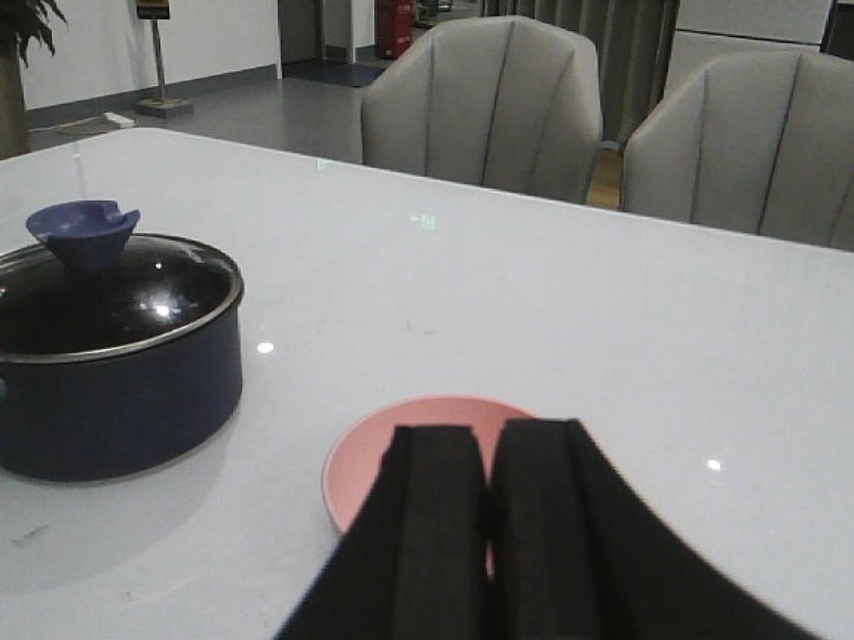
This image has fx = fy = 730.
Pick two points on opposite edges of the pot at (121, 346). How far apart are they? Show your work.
Physical size ≈ 16.2 cm
Edges: (121, 214), (121, 474)
Apparent size = 474 − 214 = 260 px
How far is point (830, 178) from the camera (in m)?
1.151
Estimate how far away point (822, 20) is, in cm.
244.8
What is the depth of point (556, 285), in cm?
71.8
